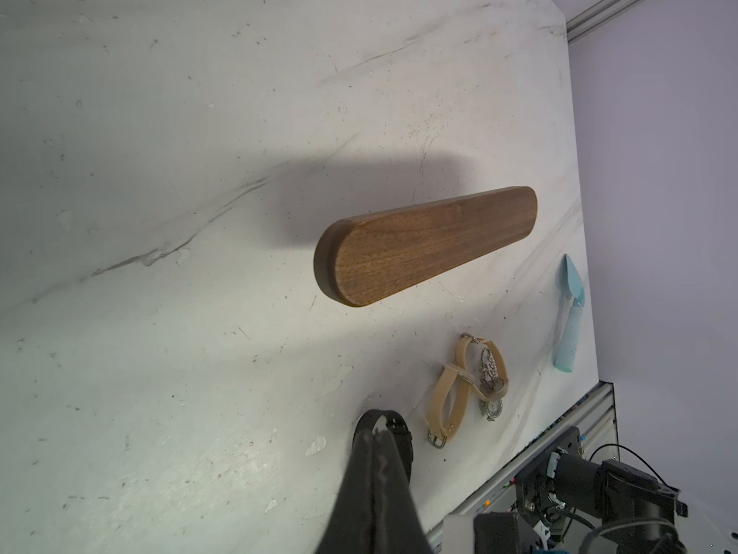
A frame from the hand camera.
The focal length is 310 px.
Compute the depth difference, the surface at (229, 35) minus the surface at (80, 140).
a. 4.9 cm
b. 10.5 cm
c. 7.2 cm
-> a.
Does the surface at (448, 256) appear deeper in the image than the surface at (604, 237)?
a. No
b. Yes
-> a.
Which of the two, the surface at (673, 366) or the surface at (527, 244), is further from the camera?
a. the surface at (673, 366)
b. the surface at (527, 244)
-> a.
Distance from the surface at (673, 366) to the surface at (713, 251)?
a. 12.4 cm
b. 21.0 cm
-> b.
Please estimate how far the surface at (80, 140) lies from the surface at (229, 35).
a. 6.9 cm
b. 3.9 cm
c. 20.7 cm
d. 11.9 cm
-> d.
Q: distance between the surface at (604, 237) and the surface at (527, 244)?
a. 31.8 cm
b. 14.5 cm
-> a.
